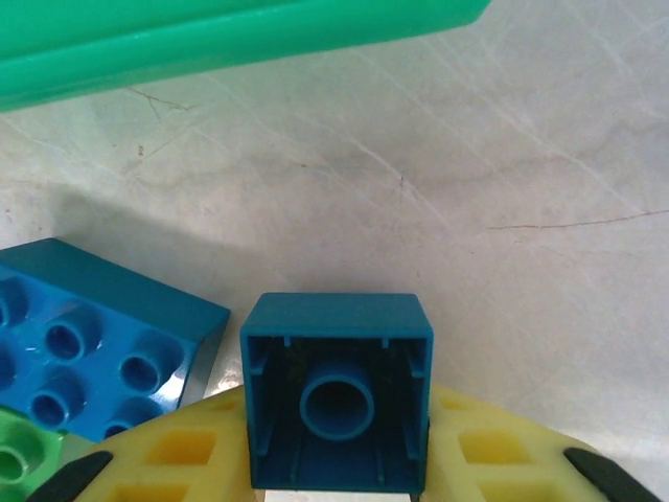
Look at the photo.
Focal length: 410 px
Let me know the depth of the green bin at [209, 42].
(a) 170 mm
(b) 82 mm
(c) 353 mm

(b) 82 mm

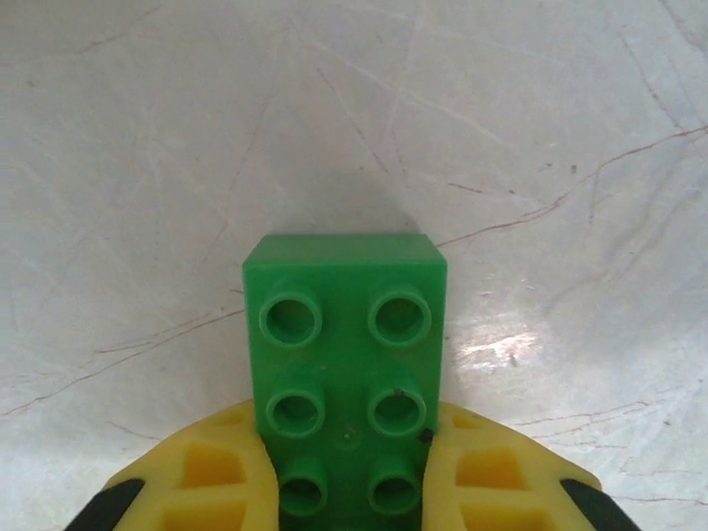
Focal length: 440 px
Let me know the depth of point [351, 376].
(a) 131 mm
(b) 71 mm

(b) 71 mm

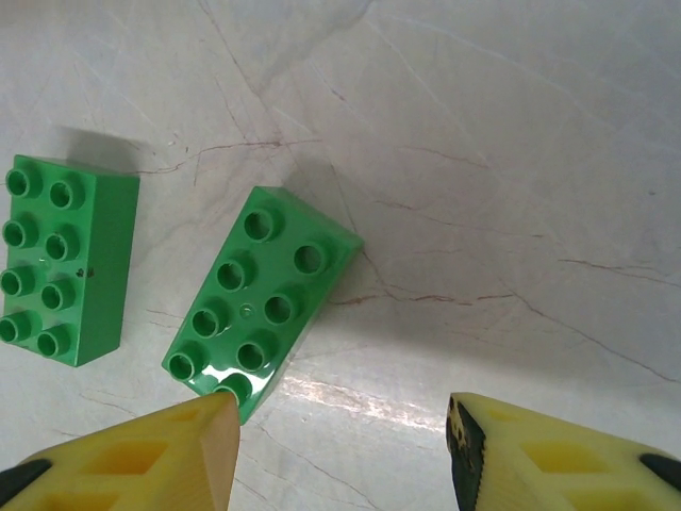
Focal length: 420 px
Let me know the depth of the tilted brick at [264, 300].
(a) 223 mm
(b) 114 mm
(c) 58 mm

(b) 114 mm

